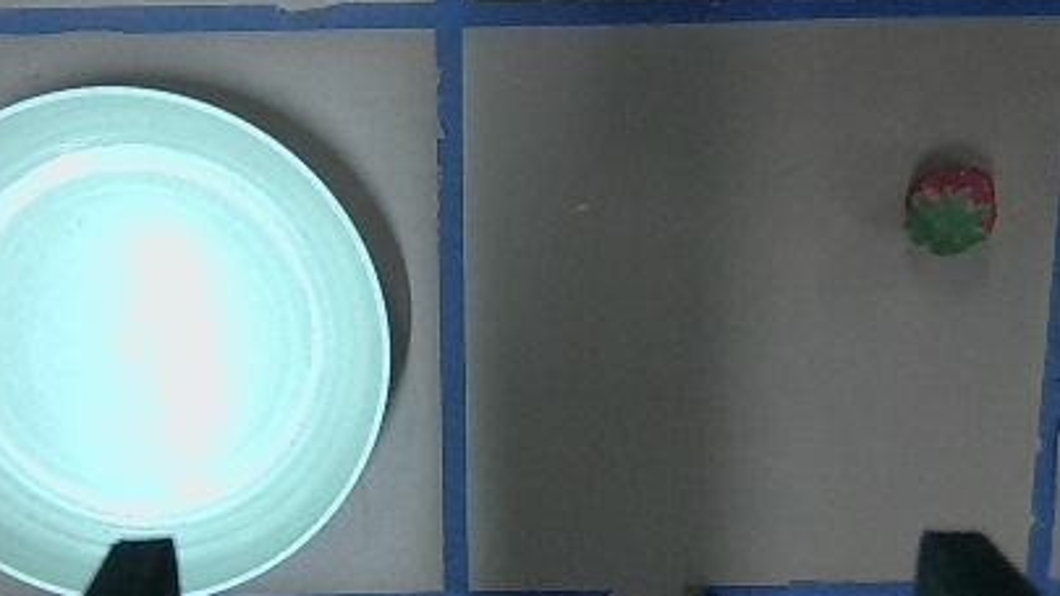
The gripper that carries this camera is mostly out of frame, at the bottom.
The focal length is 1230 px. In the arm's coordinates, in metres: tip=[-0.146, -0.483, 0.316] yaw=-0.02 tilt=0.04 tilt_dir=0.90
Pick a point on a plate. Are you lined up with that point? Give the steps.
Plate: pixel (126, 330)
Going straight down, the gripper lands at: (485, 235)
Error right in the picture ≈ -0.138 m
Error up in the picture ≈ -0.035 m
Picture right, in the arm's axes = (cos(yaw), sin(yaw)) = (cos(-0.02), sin(-0.02)) = (1.000, -0.020)
Picture up, in the arm's axes = (-sin(yaw), cos(yaw)) = (0.020, 1.000)
Move = error right · picture right + error up · picture up = -0.138 · (1.000, -0.020) + (-0.035) · (0.020, 1.000) = (-0.139, -0.032) m
Target = tip + move = (-0.146, -0.483) + (-0.139, -0.032) = (-0.285, -0.515) m
Length of the move = √((-0.139)² + (-0.032)²) = 0.143 m
Lined up (within 0.02 m)? 0.143 ≥ 0.02, so no
